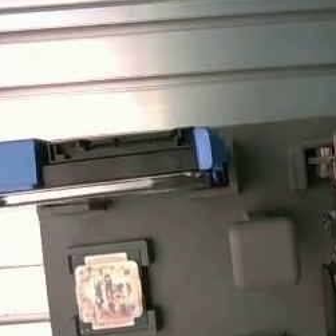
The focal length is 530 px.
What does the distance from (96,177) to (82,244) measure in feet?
0.529

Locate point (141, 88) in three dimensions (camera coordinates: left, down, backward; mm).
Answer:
(18, -56, -382)

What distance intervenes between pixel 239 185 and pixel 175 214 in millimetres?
48

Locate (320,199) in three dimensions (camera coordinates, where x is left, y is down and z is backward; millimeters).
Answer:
(-105, 22, -352)

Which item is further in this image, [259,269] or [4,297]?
[4,297]

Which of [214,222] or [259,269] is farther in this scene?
[214,222]

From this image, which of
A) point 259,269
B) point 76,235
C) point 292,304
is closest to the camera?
point 259,269

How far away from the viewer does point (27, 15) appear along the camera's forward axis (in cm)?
39.9

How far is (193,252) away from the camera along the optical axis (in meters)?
0.364

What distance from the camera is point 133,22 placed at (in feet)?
1.270

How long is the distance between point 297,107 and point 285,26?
59 mm

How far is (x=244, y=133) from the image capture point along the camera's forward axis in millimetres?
364

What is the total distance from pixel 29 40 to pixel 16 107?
49 millimetres

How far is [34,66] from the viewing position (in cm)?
39.6

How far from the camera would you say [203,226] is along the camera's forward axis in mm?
364

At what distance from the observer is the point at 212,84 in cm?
37.5

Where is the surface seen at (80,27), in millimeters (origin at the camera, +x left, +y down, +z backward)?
(60, -100, -393)

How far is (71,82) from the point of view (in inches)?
15.38

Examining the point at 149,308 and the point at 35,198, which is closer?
the point at 35,198

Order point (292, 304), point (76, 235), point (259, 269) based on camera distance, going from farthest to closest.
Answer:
point (76, 235), point (292, 304), point (259, 269)

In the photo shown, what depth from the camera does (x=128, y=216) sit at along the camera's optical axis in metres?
0.372

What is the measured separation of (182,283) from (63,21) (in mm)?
204

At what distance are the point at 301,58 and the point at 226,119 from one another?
0.227ft
